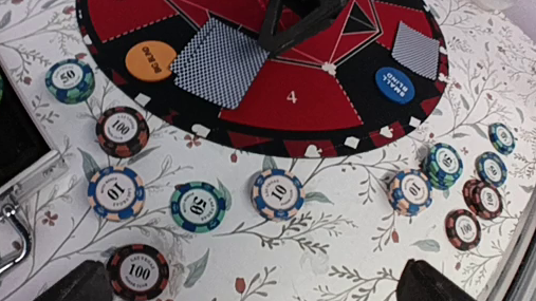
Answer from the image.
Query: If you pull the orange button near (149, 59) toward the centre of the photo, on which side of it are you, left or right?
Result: right
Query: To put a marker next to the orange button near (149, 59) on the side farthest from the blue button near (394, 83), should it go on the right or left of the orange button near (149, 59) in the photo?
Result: left
